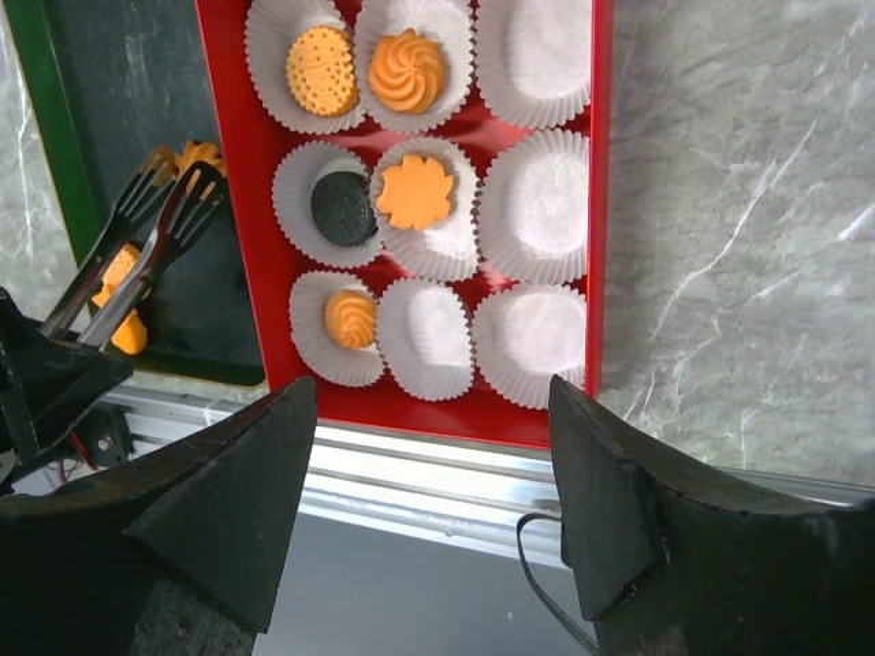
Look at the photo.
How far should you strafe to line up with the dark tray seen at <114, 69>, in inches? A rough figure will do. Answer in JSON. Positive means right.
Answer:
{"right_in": -9}
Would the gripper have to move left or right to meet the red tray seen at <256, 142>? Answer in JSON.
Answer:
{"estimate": "left"}
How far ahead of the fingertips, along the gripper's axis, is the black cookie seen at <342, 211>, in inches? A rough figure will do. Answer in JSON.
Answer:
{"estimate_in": 7}
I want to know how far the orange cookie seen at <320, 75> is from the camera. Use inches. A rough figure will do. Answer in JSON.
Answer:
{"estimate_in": 12}
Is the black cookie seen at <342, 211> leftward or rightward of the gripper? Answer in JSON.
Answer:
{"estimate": "left"}
